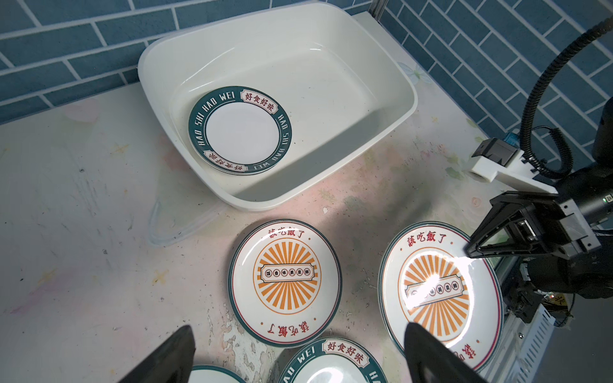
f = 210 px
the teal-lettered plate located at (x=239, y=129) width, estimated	177 mm
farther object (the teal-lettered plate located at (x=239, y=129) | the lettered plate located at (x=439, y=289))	The teal-lettered plate
